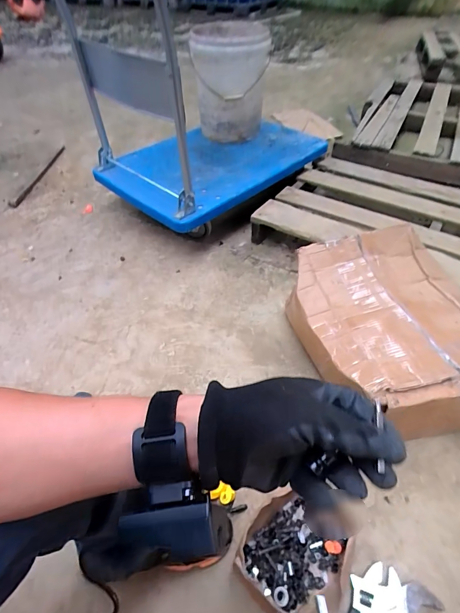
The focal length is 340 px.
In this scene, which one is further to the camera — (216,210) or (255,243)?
(255,243)

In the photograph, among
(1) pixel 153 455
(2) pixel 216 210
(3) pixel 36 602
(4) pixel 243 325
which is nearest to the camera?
(1) pixel 153 455

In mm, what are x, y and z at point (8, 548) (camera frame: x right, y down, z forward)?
(-172, 188, 266)

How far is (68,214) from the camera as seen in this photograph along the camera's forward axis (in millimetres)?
1414

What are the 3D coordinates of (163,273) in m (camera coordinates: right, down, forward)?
(-0.227, -0.114, 1.176)

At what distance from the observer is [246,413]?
0.231 meters

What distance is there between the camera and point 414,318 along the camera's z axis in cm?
76.1

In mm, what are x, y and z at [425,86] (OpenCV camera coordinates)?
(1211, -1358, 2118)

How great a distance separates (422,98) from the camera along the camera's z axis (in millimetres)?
2132

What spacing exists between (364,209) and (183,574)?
1.259 meters

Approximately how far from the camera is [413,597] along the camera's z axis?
58.2 cm

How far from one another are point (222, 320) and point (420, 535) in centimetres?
67.6

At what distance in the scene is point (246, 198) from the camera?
1.209m

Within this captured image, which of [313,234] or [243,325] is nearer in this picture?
[243,325]

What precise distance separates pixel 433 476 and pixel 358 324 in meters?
0.351

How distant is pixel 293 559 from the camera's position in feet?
2.061

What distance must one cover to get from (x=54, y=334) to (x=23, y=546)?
0.814 m

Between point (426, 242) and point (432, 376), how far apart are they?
0.631 metres

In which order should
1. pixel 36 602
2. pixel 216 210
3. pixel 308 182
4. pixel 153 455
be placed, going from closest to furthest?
pixel 153 455, pixel 36 602, pixel 216 210, pixel 308 182

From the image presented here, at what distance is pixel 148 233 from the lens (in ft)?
4.353

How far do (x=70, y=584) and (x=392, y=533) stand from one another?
602 millimetres

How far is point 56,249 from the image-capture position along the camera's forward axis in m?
1.308

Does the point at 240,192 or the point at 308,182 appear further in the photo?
the point at 308,182
